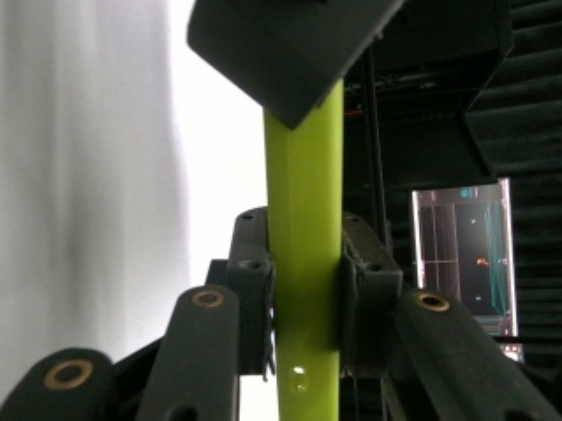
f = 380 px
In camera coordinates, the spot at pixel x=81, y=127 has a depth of 6 inches.
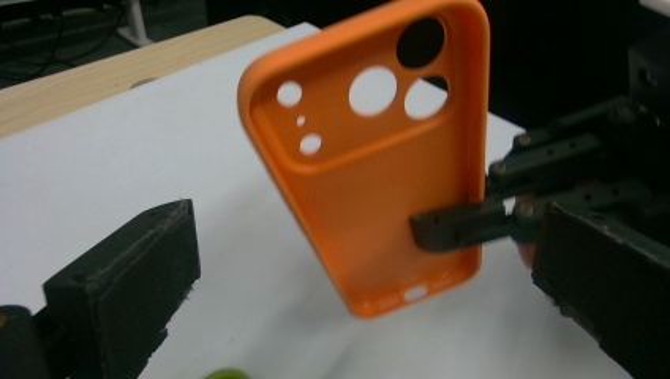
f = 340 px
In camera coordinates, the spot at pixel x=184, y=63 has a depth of 16 inches.
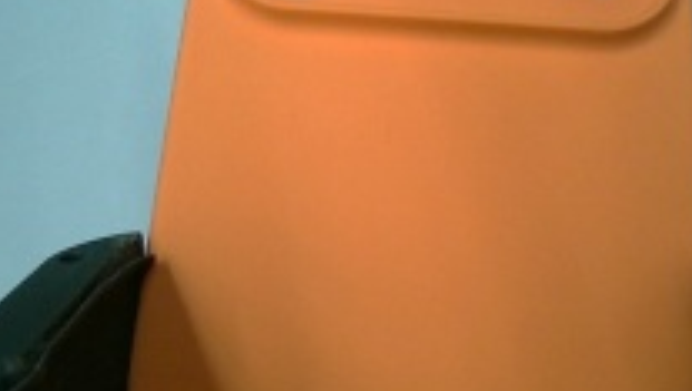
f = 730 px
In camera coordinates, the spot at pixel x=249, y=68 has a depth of 4 inches.
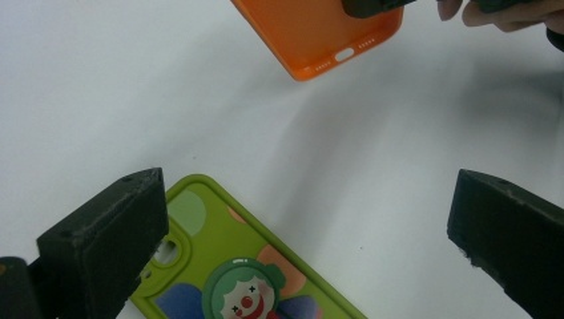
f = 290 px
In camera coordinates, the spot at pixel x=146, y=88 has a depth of 9 inches.
